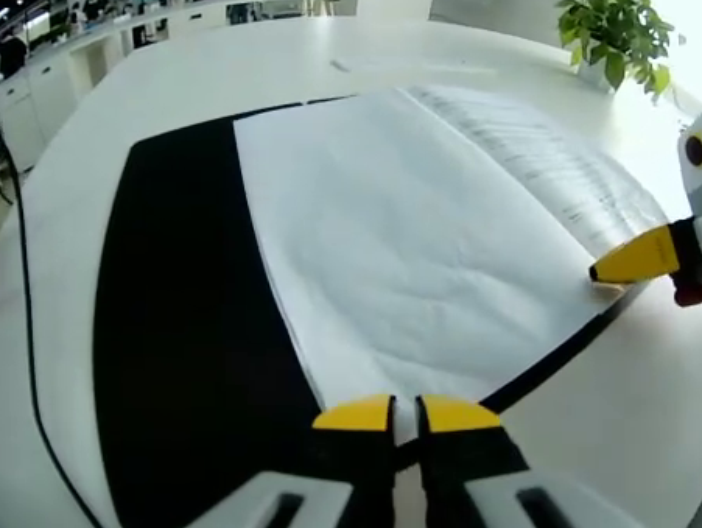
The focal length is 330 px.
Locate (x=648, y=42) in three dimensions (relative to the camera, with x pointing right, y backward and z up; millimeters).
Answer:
(655, -378, 509)

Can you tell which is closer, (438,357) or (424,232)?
(438,357)

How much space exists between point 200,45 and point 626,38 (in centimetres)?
99.5

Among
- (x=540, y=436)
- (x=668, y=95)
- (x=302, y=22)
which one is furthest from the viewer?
(x=668, y=95)

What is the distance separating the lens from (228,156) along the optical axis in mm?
243

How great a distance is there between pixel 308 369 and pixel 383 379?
3.2 cm

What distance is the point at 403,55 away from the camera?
0.48 meters

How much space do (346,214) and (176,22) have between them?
2271 millimetres

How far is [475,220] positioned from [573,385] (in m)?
0.12

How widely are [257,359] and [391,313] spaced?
6.6 centimetres

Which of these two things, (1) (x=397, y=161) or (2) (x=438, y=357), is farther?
(1) (x=397, y=161)

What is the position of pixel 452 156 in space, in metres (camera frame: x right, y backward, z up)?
(0.079, -0.241, 0.085)

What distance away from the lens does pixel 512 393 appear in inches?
5.05

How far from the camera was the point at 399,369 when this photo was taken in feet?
0.45

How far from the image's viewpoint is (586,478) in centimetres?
9.6

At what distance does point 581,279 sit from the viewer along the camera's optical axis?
0.16 metres

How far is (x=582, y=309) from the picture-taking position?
0.15 metres

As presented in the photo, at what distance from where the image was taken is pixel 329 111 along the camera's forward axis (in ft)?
0.96

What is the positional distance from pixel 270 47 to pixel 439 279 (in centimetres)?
55.4

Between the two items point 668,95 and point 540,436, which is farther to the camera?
point 668,95

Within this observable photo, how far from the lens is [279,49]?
1.591ft

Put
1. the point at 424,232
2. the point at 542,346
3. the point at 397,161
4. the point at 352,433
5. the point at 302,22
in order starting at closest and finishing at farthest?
the point at 352,433 → the point at 542,346 → the point at 424,232 → the point at 397,161 → the point at 302,22

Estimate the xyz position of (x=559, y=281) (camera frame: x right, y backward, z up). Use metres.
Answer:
(0.120, -0.163, -0.012)
